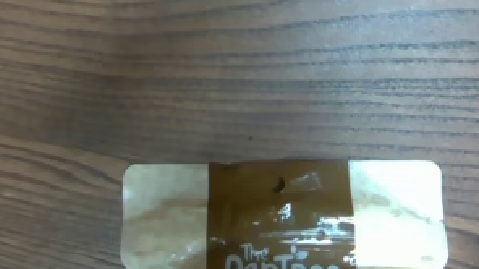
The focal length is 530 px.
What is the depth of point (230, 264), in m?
0.246
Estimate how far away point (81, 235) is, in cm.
27.7
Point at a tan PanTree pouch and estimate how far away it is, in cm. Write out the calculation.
Location: (322, 230)
Edge pixels: (122, 257), (445, 257)
Apparent span = 445 - 122 = 323 px
Actual span: about 15.5 cm
Depth = focal length * actual span / apparent span = 530 * 15.5 / 323 = 25.4 cm
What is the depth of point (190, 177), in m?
0.266
